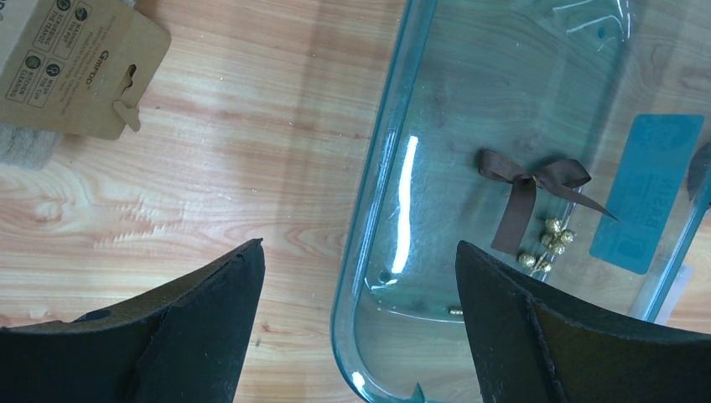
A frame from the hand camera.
- How far is the cardboard tag near x=82, y=48 displaced sideways from the gripper fingers? Measure in meters. Reply in plain English.
- With respect to the gripper tips, the lateral displacement of the cardboard tag near x=82, y=48 is 0.135 meters left.
- Are my fingertips within 0.1 meters of the brown ribbon bow near x=563, y=175? Reply YES or NO.
- NO
- How long is a straight line from the fingertips to the gold glitter ball near x=526, y=259? Measure in meters. Reply in plain English.
- The gold glitter ball near x=526, y=259 is located 0.232 meters from the end effector's fingertips.
- What is the depth gap between the gripper fingertips and the cardboard tag near x=82, y=48, along the approach direction only? Measure in meters. Reply in plain English.
- The remaining forward travel before the fingers are even with the cardboard tag near x=82, y=48 is 0.088 meters.
